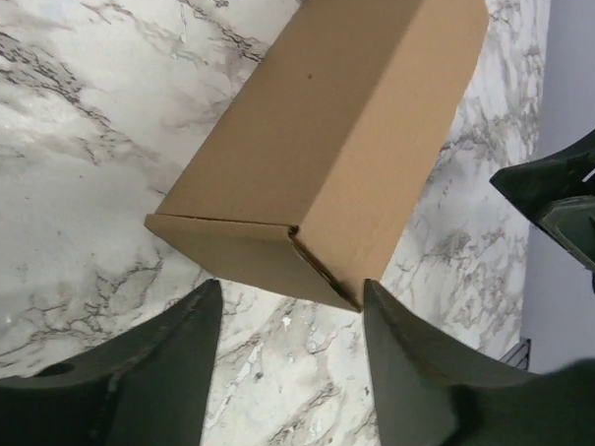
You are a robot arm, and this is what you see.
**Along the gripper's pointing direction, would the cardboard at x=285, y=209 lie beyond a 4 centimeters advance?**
no

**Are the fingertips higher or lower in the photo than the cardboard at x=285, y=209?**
lower

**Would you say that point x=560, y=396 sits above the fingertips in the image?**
no

